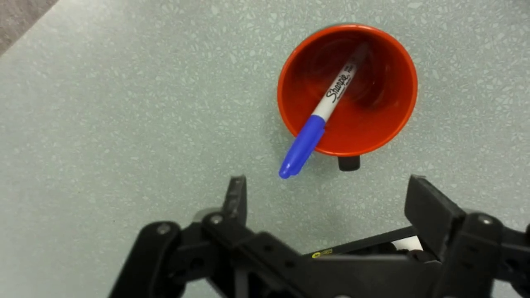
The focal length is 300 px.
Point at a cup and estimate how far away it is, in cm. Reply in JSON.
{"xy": [372, 112], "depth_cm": 24.4}
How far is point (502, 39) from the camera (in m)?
0.24
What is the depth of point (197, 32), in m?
0.29
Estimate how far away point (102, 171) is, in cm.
38.6
